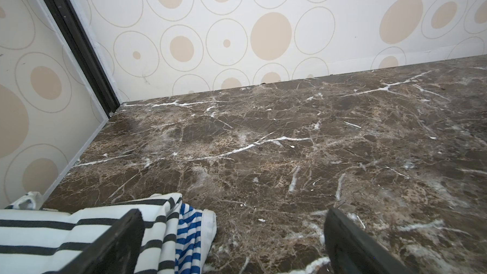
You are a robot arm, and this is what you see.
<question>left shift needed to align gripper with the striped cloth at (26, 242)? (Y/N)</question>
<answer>Y.</answer>
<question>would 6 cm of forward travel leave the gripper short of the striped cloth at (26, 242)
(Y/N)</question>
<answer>N.</answer>
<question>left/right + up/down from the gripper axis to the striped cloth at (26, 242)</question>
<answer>17.8 cm to the left, then 7.5 cm down.</answer>
